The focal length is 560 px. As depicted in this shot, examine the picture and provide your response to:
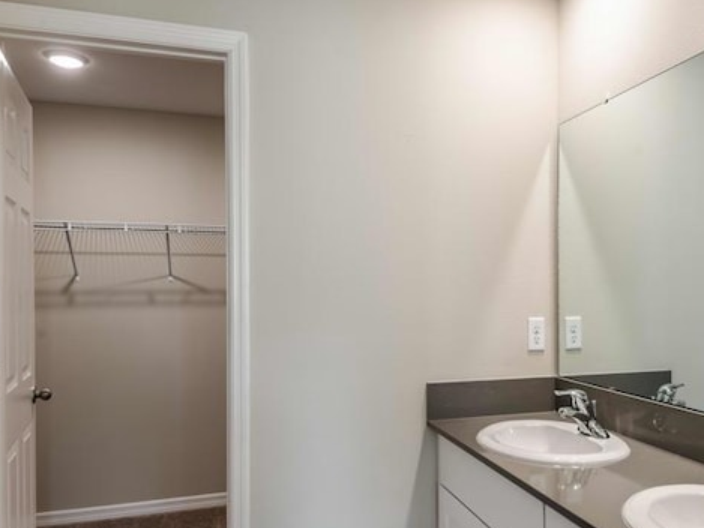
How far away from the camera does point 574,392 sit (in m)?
1.70

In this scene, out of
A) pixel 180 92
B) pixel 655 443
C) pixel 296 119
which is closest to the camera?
pixel 655 443

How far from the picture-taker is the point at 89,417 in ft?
10.8

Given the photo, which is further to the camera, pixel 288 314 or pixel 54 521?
pixel 54 521

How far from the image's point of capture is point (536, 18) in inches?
80.0

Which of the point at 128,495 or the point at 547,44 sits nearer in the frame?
the point at 547,44

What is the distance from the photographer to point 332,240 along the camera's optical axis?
1.83m

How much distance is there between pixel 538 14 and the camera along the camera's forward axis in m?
2.04

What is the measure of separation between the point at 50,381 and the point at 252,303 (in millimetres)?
2096

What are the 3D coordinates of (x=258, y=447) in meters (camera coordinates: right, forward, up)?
(-0.29, 1.74, -0.58)

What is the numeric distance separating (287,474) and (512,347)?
889mm

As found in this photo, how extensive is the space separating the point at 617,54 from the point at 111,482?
334cm

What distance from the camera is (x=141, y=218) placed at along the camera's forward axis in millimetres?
3407

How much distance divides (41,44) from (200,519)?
260 cm

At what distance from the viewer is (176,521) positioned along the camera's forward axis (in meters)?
3.24

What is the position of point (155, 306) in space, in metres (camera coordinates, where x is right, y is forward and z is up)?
(-1.15, 3.40, -0.26)

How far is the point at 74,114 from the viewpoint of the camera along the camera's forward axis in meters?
3.35

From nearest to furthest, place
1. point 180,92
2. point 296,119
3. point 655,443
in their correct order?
point 655,443, point 296,119, point 180,92

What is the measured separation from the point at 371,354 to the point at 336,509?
0.51 metres

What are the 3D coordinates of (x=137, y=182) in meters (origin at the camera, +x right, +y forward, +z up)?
(-1.24, 3.41, 0.47)

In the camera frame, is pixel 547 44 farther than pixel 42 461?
No

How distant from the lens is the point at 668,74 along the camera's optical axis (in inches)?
61.2

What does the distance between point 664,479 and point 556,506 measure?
1.12 ft
